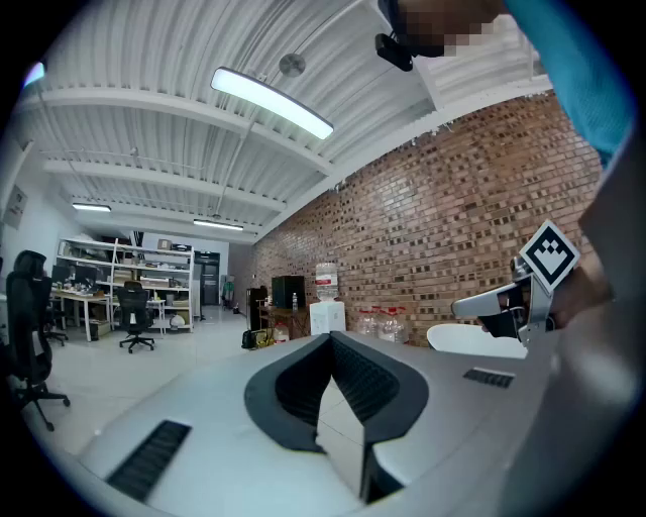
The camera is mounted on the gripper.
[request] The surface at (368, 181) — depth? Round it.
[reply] 172 cm
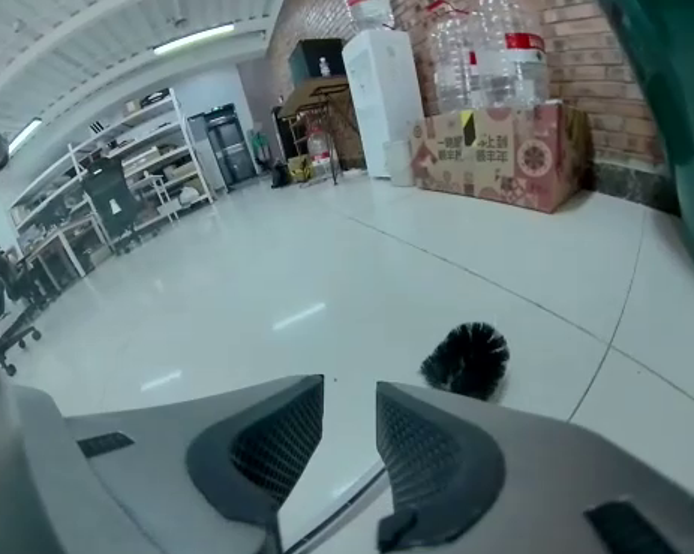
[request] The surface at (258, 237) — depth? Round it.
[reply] 90 cm
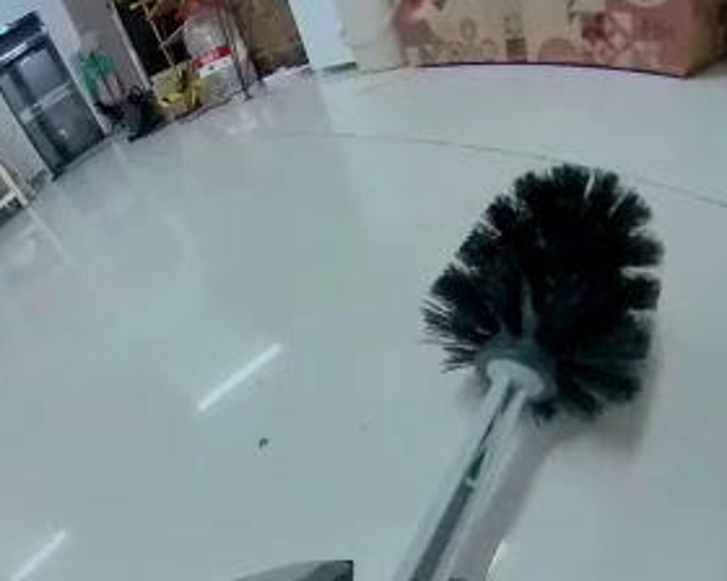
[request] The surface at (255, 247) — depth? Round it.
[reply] 34 cm
